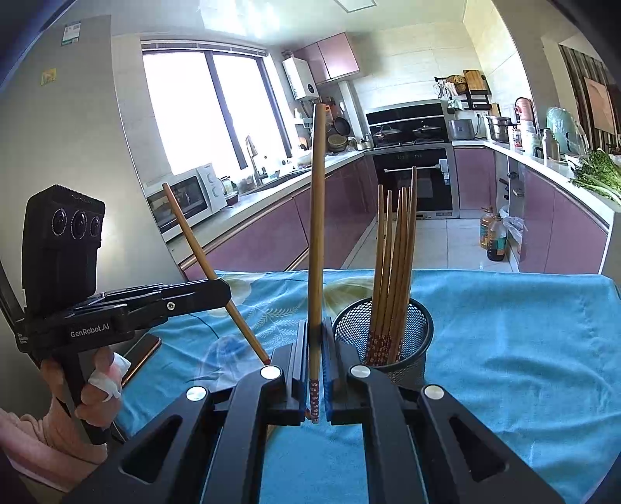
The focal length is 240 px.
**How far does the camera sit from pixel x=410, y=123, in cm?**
201 centimetres

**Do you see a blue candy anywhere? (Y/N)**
N

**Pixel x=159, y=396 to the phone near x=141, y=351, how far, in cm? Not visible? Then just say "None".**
17 centimetres

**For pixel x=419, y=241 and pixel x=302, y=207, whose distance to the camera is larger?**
pixel x=419, y=241

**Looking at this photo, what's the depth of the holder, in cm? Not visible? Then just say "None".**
20 centimetres

